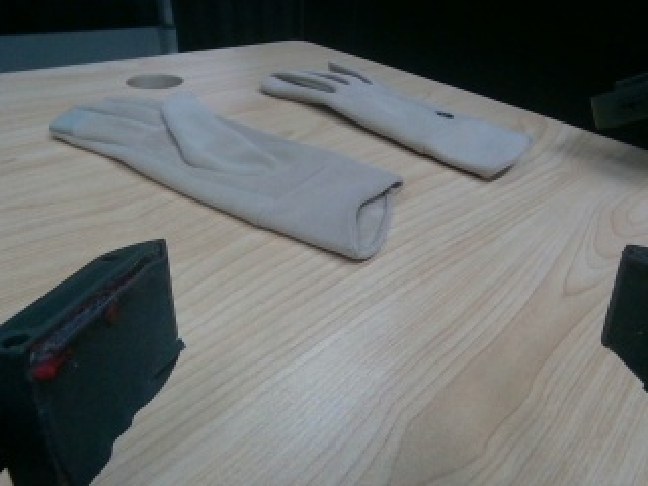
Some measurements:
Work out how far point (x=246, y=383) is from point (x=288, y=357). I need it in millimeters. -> 18
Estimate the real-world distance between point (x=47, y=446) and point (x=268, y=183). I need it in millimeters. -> 223
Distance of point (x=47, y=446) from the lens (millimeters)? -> 57
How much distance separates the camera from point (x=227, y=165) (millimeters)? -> 284
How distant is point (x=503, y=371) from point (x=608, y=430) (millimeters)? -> 38
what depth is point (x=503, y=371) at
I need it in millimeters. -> 162
